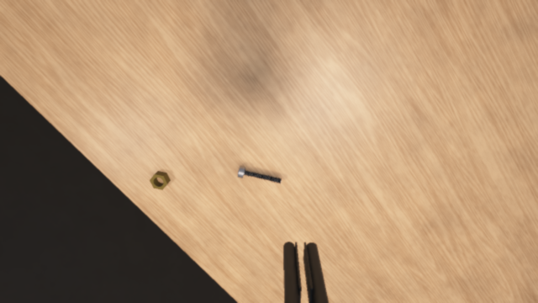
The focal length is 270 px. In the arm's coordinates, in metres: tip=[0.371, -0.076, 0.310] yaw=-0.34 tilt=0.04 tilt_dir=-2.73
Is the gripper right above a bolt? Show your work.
Bolt: pixel (256, 175)
Going straight down, the gripper lands at: (291, 122)
Error right in the picture ≈ -0.052 m
Error up in the picture ≈ -0.081 m
Picture right, in the arm's axes = (cos(yaw), sin(yaw)) = (cos(-0.34), sin(-0.34)) = (0.943, -0.333)
Picture up, in the arm's axes = (-sin(yaw), cos(yaw)) = (0.333, 0.943)
Move = error right × picture right + error up × picture up = -0.052 × (0.943, -0.333) + (-0.081) × (0.333, 0.943) = (-0.076, -0.059) m
New position = tip + move = (0.371, -0.076) + (-0.076, -0.059) = (0.295, -0.135) m
Distance to move = √((-0.076)² + (-0.059)²) = 0.096 m
Lined up (within 0.02 m)? 0.096 ≥ 0.02, so no
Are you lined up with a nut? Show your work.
Nut: pixel (156, 183)
Going straight down, the gripper lands at: (291, 122)
Error right in the picture ≈ -0.217 m
Error up in the picture ≈ -0.103 m
Picture right, in the arm's axes = (cos(yaw), sin(yaw)) = (cos(-0.34), sin(-0.34)) = (0.943, -0.333)
Picture up, in the arm's axes = (-sin(yaw), cos(yaw)) = (0.333, 0.943)
Move = error right × picture right + error up × picture up = -0.217 × (0.943, -0.333) + (-0.103) × (0.333, 0.943) = (-0.239, -0.025) m
New position = tip + move = (0.371, -0.076) + (-0.239, -0.025) = (0.132, -0.101) m
Distance to move = √((-0.239)² + (-0.025)²) = 0.240 m
Lined up (within 0.02 m)? 0.240 ≥ 0.02, so no
